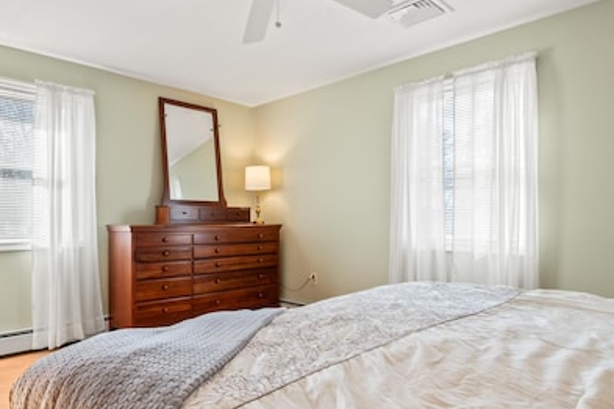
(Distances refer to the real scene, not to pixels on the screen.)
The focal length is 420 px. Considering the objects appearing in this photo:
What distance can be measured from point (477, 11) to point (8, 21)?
3121 millimetres

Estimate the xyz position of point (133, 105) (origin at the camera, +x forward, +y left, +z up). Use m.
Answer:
(3.79, 1.63, 0.93)

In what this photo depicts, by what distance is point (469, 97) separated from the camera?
3476mm

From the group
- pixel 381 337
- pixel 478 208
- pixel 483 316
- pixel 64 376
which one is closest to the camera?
pixel 64 376

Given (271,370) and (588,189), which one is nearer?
(271,370)

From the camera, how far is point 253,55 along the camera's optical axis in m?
3.53

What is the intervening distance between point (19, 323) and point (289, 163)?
3.00m

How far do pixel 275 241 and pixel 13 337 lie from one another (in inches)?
101

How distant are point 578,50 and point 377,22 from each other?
49.9 inches

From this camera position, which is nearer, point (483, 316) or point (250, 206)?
point (483, 316)

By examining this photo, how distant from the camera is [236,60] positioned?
142 inches

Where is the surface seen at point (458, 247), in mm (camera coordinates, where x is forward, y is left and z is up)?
(3433, -1111, -345)

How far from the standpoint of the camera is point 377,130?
3.98 metres

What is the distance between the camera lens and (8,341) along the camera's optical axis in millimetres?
2824

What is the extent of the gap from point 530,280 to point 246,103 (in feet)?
10.6

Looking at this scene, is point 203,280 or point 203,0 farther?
point 203,280

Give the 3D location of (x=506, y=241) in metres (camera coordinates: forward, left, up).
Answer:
(3.18, -1.34, -0.27)

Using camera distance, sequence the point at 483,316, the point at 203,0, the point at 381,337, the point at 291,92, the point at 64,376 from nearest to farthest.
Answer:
the point at 64,376
the point at 381,337
the point at 483,316
the point at 203,0
the point at 291,92

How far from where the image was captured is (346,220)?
4.13 metres

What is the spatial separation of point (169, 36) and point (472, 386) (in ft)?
9.78

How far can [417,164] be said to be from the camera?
3649mm

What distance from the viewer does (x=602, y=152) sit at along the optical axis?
9.89 ft

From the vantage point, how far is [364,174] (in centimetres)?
404
